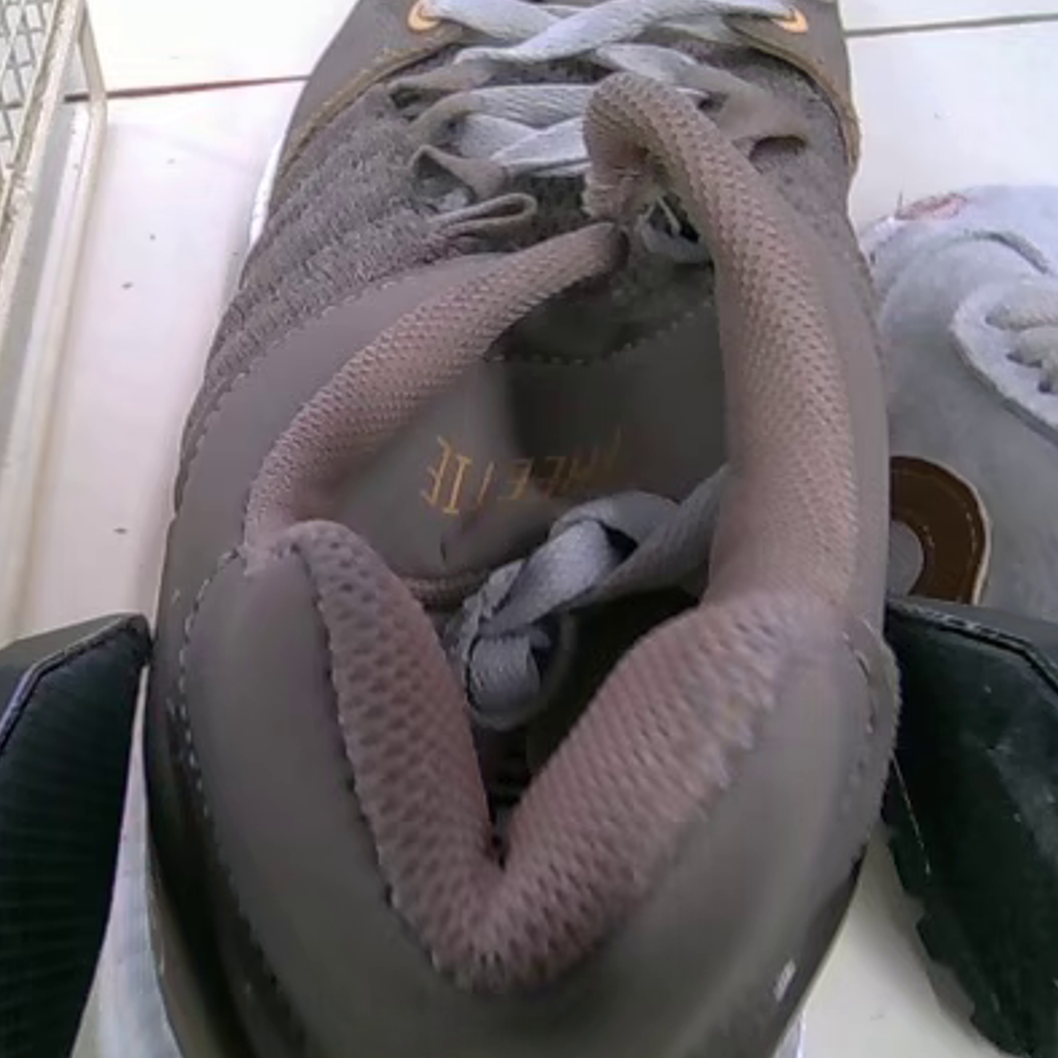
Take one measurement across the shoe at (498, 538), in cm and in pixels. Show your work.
True size ≈ 6.2 cm
Endpoints: (170, 538), (884, 538)
Apparent size = 884 − 170 = 714 px
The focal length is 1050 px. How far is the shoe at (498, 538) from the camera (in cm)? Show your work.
Depth = focal length × true size / apparent size = 1050 × 6.2 / 714 = 9.1 cm
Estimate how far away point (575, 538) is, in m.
0.093
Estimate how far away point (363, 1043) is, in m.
0.064
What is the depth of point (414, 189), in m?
0.113
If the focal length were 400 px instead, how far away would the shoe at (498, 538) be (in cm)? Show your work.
Depth = focal length × true size / apparent size = 400 × 6.2 / 714 = 3.5 cm
